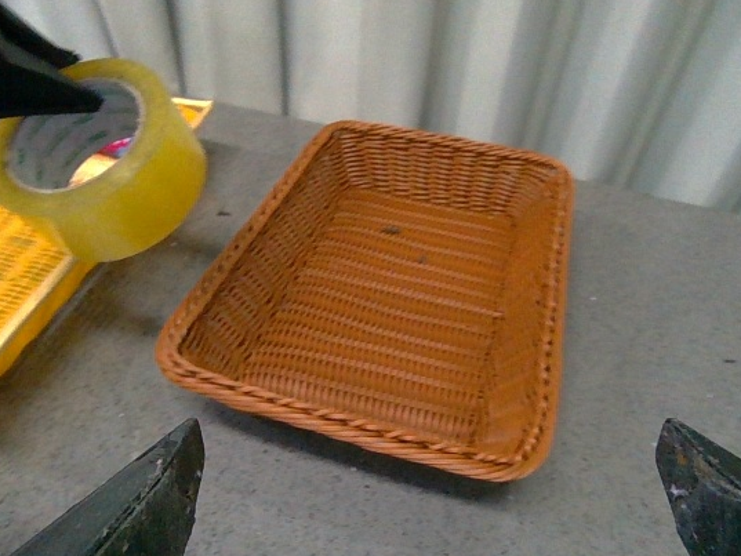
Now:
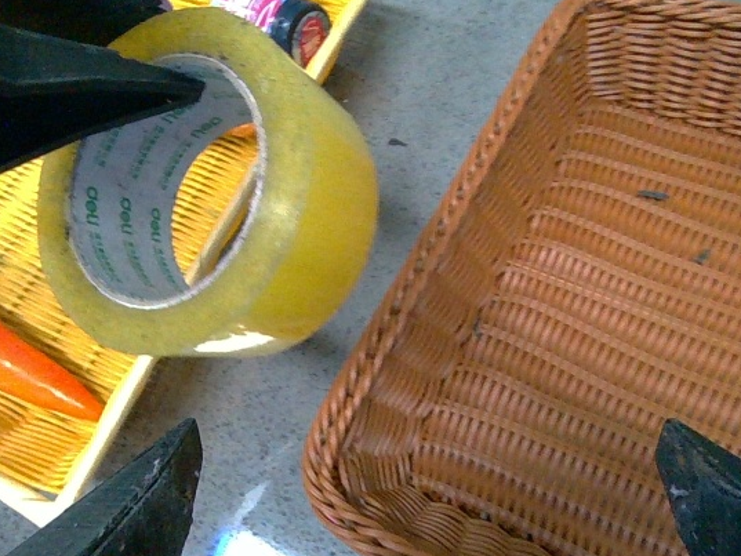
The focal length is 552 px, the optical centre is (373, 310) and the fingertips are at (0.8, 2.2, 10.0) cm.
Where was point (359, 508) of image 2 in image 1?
[198, 367]
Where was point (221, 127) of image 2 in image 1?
[106, 140]
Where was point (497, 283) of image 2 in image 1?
[295, 280]
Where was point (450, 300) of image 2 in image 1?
[261, 278]
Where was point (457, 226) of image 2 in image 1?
[262, 229]
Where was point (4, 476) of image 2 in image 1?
out of view
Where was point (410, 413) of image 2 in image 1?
[235, 348]
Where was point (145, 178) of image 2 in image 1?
[53, 160]
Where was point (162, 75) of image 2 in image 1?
[81, 89]
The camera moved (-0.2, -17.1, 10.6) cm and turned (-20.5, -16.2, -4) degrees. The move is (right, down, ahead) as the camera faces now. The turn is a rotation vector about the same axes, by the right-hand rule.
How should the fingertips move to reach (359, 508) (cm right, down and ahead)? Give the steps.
Same point in image 1: (198, 367)
Lens distortion: small
Corrected for the turn = (198, 367) rotated by (20.5, 16.2, 4) degrees = (362, 160)
Disparity in y = 160 - 508 = -348 px
Pixels from centre = 160 - 310 = -150 px
Depth = (focal length × move down - pixels from centre × move ahead) / disparity = (552 × (-17.1) - (-150) × 10.6) / (-348) = (-9439.2 - (-1590)) / (-348) = -7849.2 / (-348) = 22.6 cm
Right of the camera = (x - centre x) × depth / focal length = (359 - 373) × 22.6 / 552 = -0.6 cm
Down from the camera = (y - centre y) × depth / focal length = (508 - 310) × 22.6 / 552 = 8.1 cm
Offset = (right, down, depth) - fingertips = (-0.6, 8.1, 22.6) - (0.8, 2.2, 10.0) = (-1.4, 5.9, 12.6) cm
Between the fingers? no
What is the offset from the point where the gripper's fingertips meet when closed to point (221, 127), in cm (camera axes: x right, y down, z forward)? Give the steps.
Same point in image 1: (106, 140)
Lens distortion: small
Corrected for the turn = (106, 140) rotated by (20.5, 16.2, 4) degrees = (269, -100)
Disparity in y = -100 - 127 = -227 px
Pixels from centre = -100 - 310 = -410 px
Depth = (focal length × move down - pixels from centre × move ahead) / disparity = (552 × (-17.1) - (-410) × 10.6) / (-227) = (-9439.2 - (-4346)) / (-227) = -5093.2 / (-227) = 22.4 cm
Right of the camera = (x - centre x) × depth / focal length = (221 - 373) × 22.4 / 552 = -6.2 cm
Down from the camera = (y - centre y) × depth / focal length = (127 - 310) × 22.4 / 552 = -7.4 cm
Offset = (right, down, depth) - fingertips = (-6.2, -7.4, 22.4) - (0.8, 2.2, 10.0) = (-7.0, -9.6, 12.4) cm
Between the fingers? no
